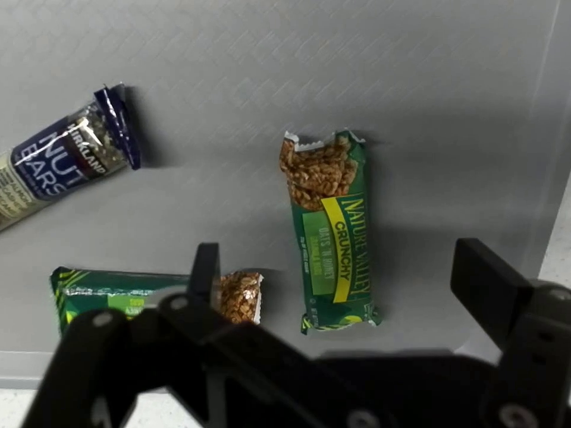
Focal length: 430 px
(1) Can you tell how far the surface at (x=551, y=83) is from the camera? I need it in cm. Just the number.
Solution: 23.7
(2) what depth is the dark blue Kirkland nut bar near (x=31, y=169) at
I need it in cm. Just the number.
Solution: 22.8
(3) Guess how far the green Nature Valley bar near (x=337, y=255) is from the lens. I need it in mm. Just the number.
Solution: 248
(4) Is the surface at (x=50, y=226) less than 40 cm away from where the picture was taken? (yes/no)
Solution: yes
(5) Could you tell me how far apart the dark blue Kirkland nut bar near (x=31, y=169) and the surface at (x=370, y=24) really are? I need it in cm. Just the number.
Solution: 19.6
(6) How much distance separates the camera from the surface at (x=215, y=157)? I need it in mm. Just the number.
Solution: 249
